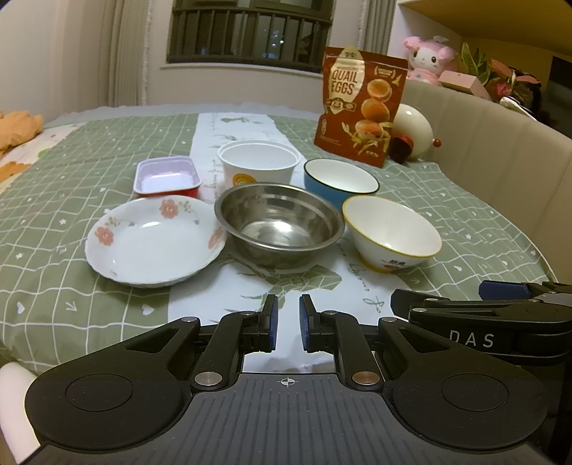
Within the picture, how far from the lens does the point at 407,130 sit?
80.1cm

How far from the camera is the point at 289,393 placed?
55 millimetres

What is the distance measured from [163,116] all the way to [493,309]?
1.22m

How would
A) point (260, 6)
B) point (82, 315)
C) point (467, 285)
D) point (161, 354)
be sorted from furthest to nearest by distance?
point (260, 6) → point (467, 285) → point (82, 315) → point (161, 354)

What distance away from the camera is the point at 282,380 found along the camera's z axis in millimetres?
60

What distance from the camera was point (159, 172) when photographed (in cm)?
51.1

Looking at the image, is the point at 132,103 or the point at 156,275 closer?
the point at 156,275

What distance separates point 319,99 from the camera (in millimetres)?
2244

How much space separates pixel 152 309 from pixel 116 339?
0.178 feet

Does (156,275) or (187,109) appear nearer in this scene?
(156,275)

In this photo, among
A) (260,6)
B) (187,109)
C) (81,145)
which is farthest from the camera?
(260,6)

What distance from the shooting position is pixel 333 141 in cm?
80.6

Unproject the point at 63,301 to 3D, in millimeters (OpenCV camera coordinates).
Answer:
(-261, 76, 223)

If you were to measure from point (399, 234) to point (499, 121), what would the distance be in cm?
64.1

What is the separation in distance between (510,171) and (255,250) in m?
0.78

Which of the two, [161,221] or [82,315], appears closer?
[82,315]

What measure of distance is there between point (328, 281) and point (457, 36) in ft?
6.64

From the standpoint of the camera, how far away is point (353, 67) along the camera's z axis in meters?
0.71

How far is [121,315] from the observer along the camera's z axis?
23.8 cm

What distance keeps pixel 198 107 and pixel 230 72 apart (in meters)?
1.11

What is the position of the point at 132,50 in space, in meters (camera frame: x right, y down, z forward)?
(-1.316, -1.565, 1.573)

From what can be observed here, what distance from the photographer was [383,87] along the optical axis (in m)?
0.69

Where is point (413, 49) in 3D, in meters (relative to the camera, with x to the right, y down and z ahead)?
(0.758, -1.120, 1.194)
